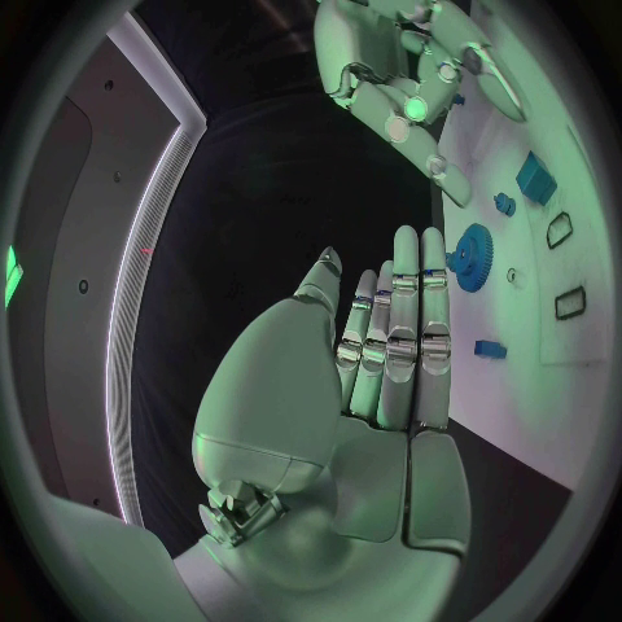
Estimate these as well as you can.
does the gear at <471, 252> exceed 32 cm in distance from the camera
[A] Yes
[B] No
B
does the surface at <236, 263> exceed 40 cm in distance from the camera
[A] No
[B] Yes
B
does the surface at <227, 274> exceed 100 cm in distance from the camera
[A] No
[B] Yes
A
